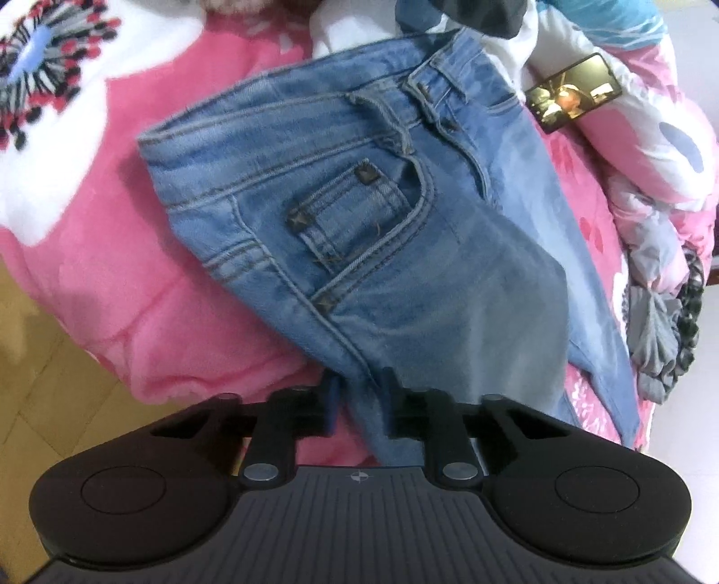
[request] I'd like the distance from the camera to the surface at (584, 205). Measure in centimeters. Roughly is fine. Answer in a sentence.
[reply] The distance from the camera to the surface at (584, 205) is 42 cm.
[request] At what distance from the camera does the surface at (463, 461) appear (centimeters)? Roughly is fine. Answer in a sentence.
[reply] The surface at (463, 461) sits 6 cm from the camera.
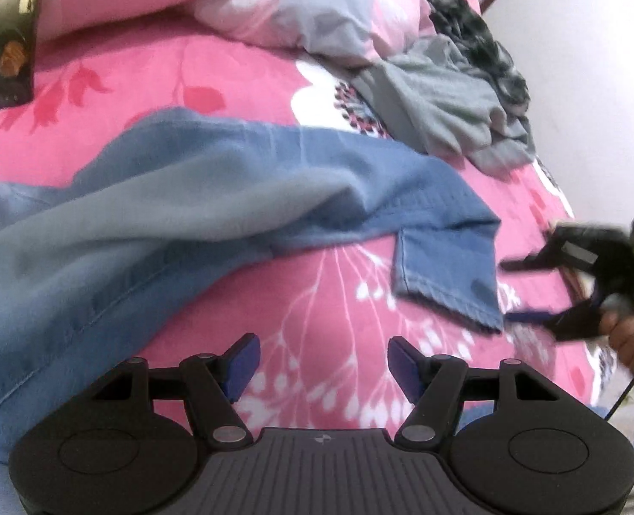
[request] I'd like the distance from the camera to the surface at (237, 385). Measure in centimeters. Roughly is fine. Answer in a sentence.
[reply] The distance from the camera to the surface at (237, 385) is 10 cm.
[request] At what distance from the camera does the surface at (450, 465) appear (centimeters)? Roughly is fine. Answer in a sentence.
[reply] The surface at (450, 465) sits 5 cm from the camera.
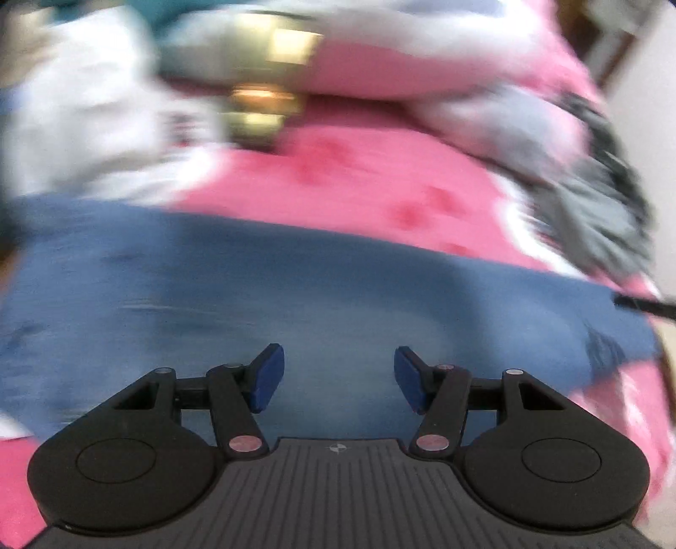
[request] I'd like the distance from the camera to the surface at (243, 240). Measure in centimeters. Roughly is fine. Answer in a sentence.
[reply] The distance from the camera to the surface at (243, 240) is 22 cm.
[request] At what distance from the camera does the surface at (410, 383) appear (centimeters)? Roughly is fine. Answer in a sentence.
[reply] The surface at (410, 383) sits 11 cm from the camera.
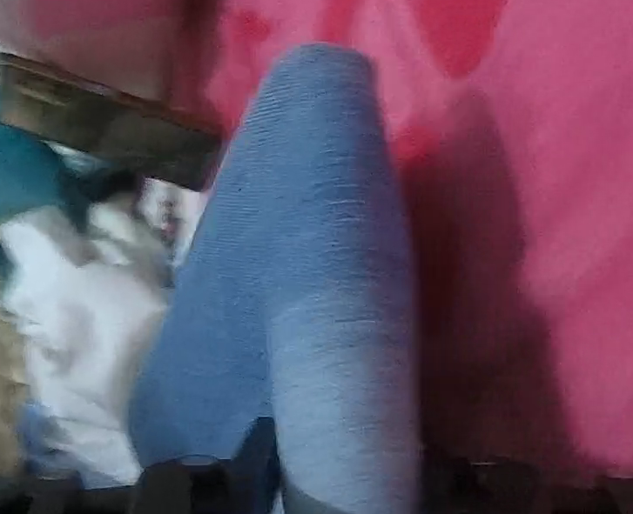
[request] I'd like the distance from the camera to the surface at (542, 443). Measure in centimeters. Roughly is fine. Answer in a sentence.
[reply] The distance from the camera to the surface at (542, 443) is 13 cm.
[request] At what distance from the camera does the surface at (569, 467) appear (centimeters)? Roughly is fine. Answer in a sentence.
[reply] The surface at (569, 467) sits 12 cm from the camera.
